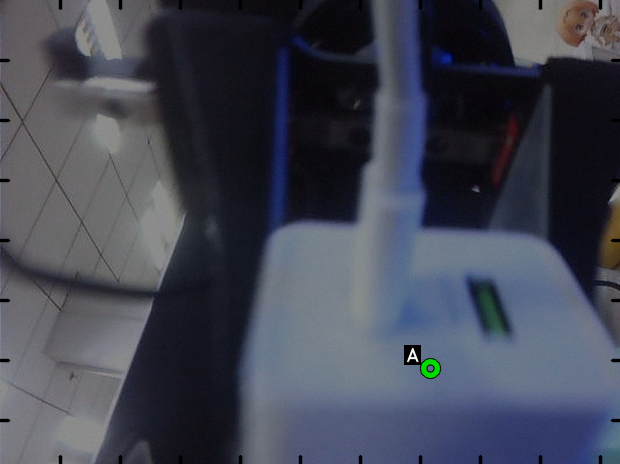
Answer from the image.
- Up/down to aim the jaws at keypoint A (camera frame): Up.
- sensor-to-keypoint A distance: 6 cm.
